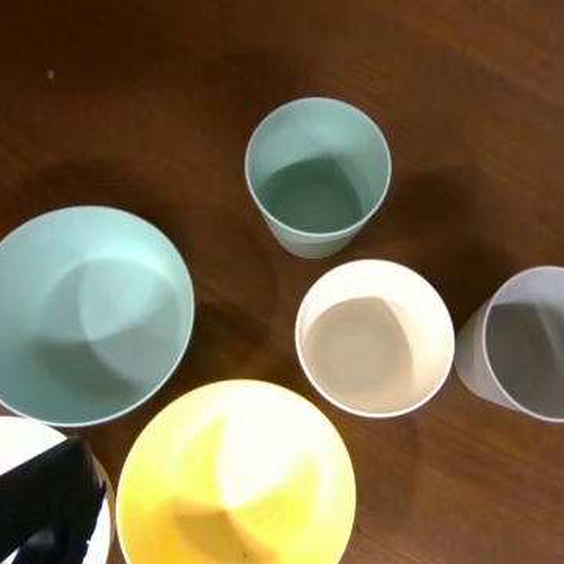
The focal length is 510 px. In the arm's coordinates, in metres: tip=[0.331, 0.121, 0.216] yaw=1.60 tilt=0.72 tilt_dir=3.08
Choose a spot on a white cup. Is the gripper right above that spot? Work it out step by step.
White cup: at (373, 323)
Spot straight below the gripper: (314, 433)
Error right in the image ≈ 0.037 m
Error up in the image ≈ 0.068 m
Image right, in the arm's axes = (cos(yaw), sin(yaw)) = (cos(1.60), sin(1.60)) = (-0.029, 1.000)
Image up, in the arm's axes = (-sin(yaw), cos(yaw)) = (-1.000, -0.029)
Move = error right × image right + error up × image up = 0.037 × (-0.029, 1.000) + 0.068 × (-1.000, -0.029) = (-0.069, 0.035) m
Goal = tip + move = (0.331, 0.121) + (-0.069, 0.035) = (0.262, 0.156) m
Length of the move = √((-0.069)² + 0.035²) = 0.077 m
Lined up (within 0.02 m)? 0.077 ≥ 0.02, so no
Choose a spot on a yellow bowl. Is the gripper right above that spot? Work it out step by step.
Yellow bowl: at (238, 477)
Spot straight below the gripper: (314, 433)
Error right in the image ≈ -0.044 m
Error up in the image ≈ -0.027 m
Image right, in the arm's axes = (cos(yaw), sin(yaw)) = (cos(1.60), sin(1.60)) = (-0.029, 1.000)
Image up, in the arm's axes = (-sin(yaw), cos(yaw)) = (-1.000, -0.029)
Move = error right × image right + error up × image up = -0.044 × (-0.029, 1.000) + (-0.027) × (-1.000, -0.029) = (0.028, -0.043) m
Goal = tip + move = (0.331, 0.121) + (0.028, -0.043) = (0.359, 0.078) m
Length of the move = √(0.028² + (-0.043)²) = 0.051 m
Lined up (within 0.02 m)? 0.051 ≥ 0.02, so no
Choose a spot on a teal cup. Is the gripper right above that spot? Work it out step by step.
Teal cup: at (82, 300)
Spot straight below the gripper: (314, 433)
Error right in the image ≈ -0.147 m
Error up in the image ≈ 0.077 m
Image right, in the arm's axes = (cos(yaw), sin(yaw)) = (cos(1.60), sin(1.60)) = (-0.029, 1.000)
Image up, in the arm's axes = (-sin(yaw), cos(yaw)) = (-1.000, -0.029)
Move = error right × image right + error up × image up = -0.147 × (-0.029, 1.000) + 0.077 × (-1.000, -0.029) = (-0.073, -0.149) m
Goal = tip + move = (0.331, 0.121) + (-0.073, -0.149) = (0.258, -0.028) m
Length of the move = √((-0.073)² + (-0.149)²) = 0.166 m
Lined up (within 0.02 m)? 0.166 ≥ 0.02, so no
